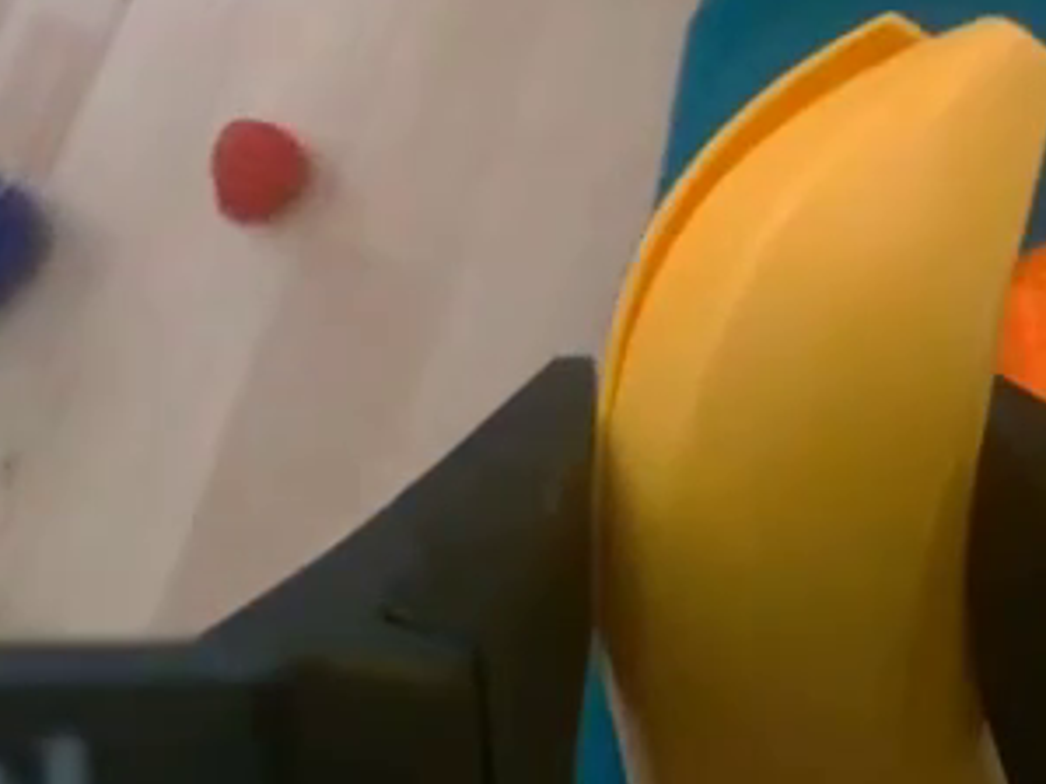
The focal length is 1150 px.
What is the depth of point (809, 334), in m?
0.08
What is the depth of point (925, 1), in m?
0.22
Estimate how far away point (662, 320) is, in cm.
8.6
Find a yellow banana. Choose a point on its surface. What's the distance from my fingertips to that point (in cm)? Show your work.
Where the fingertips would meet: at (744, 441), depth: about 10.9 cm
Yellow banana: at (816, 390), depth: about 7.9 cm
Forward = object depth - fingertip depth = 7.9 - 10.9 = -3.0 cm
Right of the fingertips: about 0.2 cm
Down from the fingertips: about -0.9 cm
Total distance = sqrt(forward^2 + right^2 + down^2) = sqrt((-3.0)^2 + 0.2^2 + (-0.9)^2) = 3.1 cm
